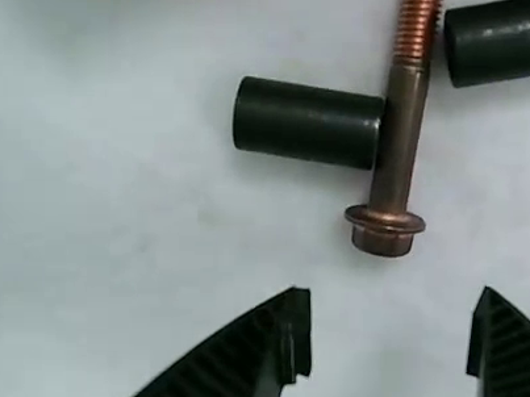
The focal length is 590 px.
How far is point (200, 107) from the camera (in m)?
0.16
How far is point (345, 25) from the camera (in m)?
0.15
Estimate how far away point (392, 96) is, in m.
0.14
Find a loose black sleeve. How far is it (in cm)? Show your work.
Pixel: (308, 121)
Edge pixels: (233, 111), (377, 134)
Size in the image = √((377 - 233)² + (134 - 111)²) = 146 px
Real size ≈ 3.4 cm
Depth = focal length × real size / size in the image = 590 × 3.4 / 146 = 13.7 cm
